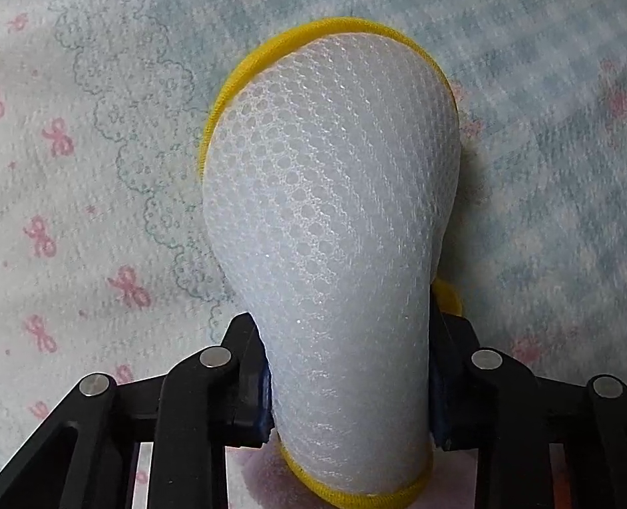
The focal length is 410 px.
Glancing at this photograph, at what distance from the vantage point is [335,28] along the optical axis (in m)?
0.079

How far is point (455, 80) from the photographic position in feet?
0.413

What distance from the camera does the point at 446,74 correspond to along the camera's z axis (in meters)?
0.126

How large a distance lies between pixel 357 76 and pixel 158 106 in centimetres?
8.1

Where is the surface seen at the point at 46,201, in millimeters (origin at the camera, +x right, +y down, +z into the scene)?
(-99, -14, 127)

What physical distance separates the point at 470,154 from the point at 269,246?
0.277ft

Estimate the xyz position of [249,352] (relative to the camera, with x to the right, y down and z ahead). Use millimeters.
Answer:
(-14, 21, 84)

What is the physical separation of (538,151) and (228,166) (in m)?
0.109

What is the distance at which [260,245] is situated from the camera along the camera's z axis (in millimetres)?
80

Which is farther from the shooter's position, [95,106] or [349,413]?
[95,106]

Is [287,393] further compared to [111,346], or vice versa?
[111,346]

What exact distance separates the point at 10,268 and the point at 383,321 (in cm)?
14.2

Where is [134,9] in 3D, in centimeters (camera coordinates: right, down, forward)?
(-7.0, -8.8, 12.4)

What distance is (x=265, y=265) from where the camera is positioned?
0.260 feet

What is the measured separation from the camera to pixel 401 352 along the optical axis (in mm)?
74

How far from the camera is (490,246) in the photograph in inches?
5.09

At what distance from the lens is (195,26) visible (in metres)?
0.125

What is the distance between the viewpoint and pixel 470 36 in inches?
4.95

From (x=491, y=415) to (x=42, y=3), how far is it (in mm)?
206

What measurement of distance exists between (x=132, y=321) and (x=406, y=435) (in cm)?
9.8
